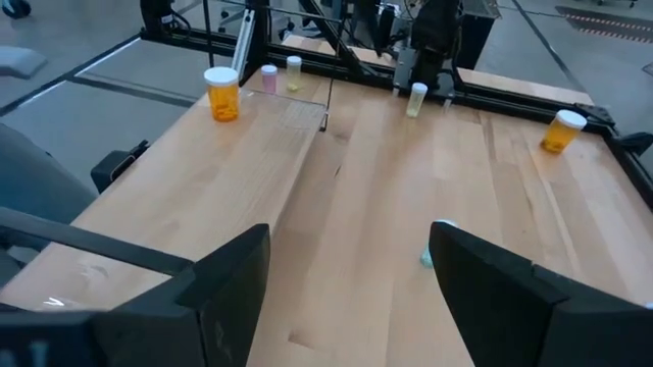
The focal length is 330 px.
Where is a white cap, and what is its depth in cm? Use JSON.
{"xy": [220, 76], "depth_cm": 44.5}
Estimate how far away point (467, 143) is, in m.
0.590
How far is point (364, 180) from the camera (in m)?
0.492
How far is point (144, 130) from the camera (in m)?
1.946
